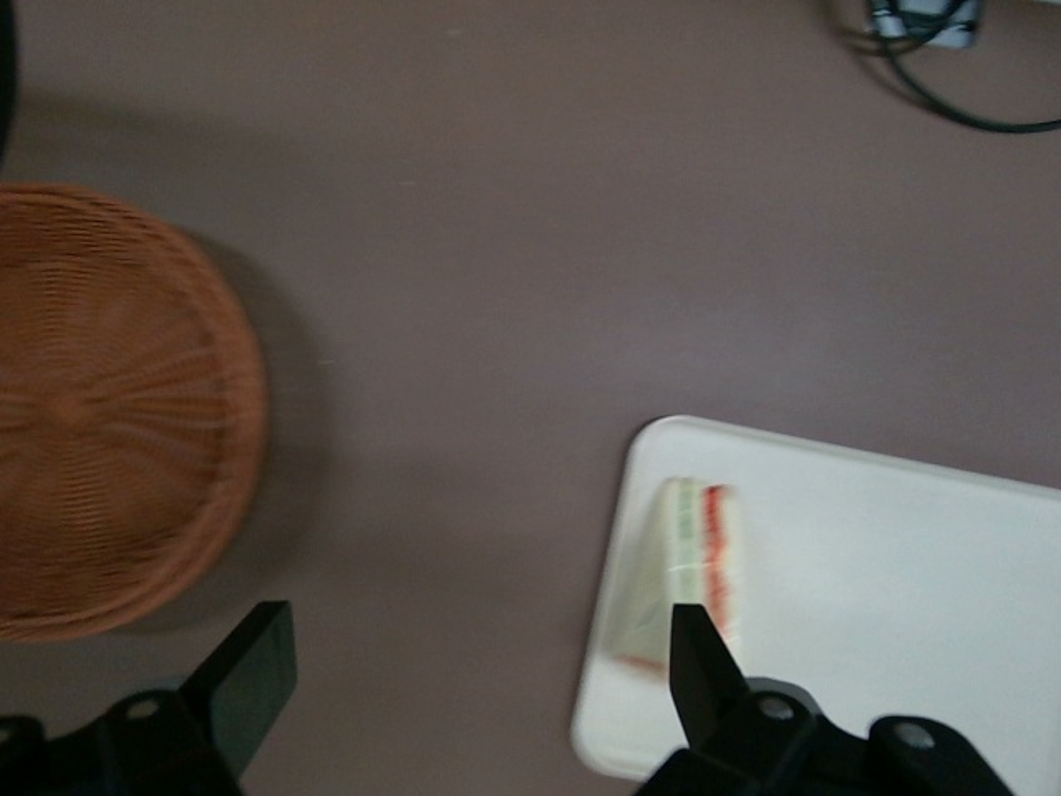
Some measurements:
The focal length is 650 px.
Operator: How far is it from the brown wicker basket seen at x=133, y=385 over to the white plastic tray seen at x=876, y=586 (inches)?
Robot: approximately 21.7 inches
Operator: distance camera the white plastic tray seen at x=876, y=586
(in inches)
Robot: approximately 18.6 inches
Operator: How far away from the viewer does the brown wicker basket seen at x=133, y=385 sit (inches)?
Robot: approximately 17.5 inches
